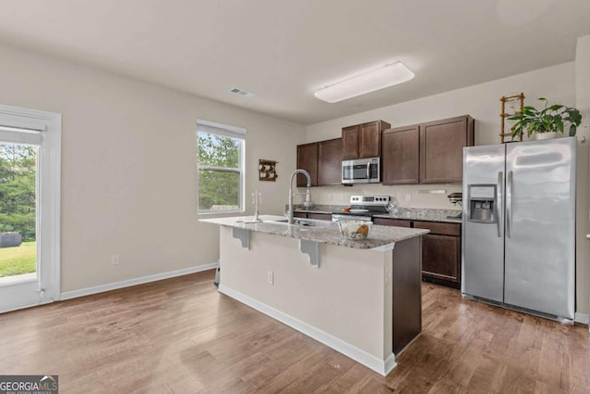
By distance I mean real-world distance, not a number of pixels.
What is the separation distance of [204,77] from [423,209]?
3.53 m

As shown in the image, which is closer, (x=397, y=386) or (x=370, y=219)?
(x=397, y=386)

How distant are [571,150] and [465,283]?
1.61 meters

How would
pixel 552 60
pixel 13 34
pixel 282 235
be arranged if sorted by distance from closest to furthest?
pixel 282 235, pixel 13 34, pixel 552 60

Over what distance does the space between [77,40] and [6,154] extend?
4.38ft

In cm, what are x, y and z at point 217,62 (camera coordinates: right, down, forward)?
(-84, -146, 311)

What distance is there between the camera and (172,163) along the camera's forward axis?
4007mm

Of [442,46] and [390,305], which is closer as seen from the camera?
[390,305]

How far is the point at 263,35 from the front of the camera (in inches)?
102

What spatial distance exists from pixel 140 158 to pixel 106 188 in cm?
54

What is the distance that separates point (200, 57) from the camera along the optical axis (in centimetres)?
299

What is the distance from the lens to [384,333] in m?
1.88

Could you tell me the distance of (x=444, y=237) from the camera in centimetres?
350

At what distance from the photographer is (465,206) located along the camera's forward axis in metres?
3.18

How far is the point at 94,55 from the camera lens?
9.71 feet

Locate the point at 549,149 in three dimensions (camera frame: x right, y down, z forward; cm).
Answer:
(234, -43, 263)

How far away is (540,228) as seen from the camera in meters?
2.69

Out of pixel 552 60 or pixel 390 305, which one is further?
pixel 552 60

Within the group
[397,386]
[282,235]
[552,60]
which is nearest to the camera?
[397,386]

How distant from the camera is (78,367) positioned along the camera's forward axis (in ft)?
6.26

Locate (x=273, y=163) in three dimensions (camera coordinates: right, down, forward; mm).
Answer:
(-395, -621, 5333)

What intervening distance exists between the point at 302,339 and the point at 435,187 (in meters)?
3.00

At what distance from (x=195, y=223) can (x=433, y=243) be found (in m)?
3.31
